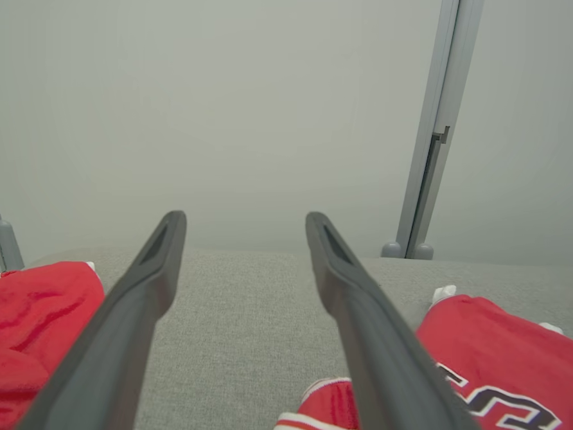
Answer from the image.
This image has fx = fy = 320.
The range offset of the point at column 78, row 2 beyond the garment at pixel column 519, row 364 is 31.0 centimeters.
Looking through the camera, the point at column 171, row 227 is about 8.9 centimeters away.
Taking depth into account, the garment at pixel column 519, row 364 and the point at column 171, row 227 are 24.5 centimeters apart.
Comparing the point at column 167, row 240 with the point at column 252, row 389, the object at greater depth is the point at column 252, row 389.
Depth comparison of the point at column 419, row 317 and the point at column 356, row 7: the farther is the point at column 356, row 7.
Taking depth into account, the point at column 252, row 389 and the point at column 288, row 67 are 53.8 centimeters apart.
From the viewpoint of this photo, the point at column 288, row 67 is 58.5 centimeters away.
Between the point at column 167, row 240 and the point at column 78, row 2, the distance is 70.5 centimeters.
